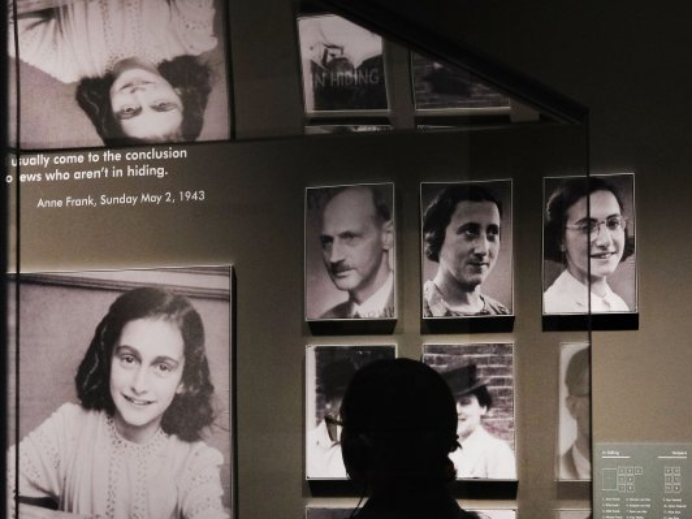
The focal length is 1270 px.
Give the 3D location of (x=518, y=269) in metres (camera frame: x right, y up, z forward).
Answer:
(0.31, -0.02, 2.29)

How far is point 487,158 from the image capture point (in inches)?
85.4

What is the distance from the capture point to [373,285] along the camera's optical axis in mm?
1807

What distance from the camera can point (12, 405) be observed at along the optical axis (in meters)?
1.24

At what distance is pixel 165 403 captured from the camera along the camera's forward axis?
1427 millimetres

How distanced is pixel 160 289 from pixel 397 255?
1.69 feet

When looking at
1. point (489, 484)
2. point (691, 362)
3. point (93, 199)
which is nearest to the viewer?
point (93, 199)

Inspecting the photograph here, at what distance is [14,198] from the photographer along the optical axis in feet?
4.16

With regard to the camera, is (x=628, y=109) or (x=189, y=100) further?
(x=628, y=109)

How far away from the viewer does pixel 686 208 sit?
3.66 m

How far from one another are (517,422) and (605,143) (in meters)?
1.74

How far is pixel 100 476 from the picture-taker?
136 cm

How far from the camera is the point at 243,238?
4.95ft

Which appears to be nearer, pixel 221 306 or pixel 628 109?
pixel 221 306

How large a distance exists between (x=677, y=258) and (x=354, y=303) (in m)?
2.13

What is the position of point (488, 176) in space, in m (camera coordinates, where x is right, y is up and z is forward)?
(0.24, 0.14, 2.17)

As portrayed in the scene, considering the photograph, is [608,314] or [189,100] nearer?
[189,100]

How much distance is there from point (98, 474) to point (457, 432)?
0.76 m

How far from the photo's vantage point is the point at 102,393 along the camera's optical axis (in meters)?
1.36

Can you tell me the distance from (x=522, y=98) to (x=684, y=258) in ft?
4.77

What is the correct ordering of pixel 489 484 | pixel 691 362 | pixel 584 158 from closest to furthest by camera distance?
pixel 489 484
pixel 584 158
pixel 691 362

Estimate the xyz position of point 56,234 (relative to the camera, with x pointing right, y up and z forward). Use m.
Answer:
(-0.30, 0.03, 1.34)

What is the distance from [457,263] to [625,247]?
5.74ft
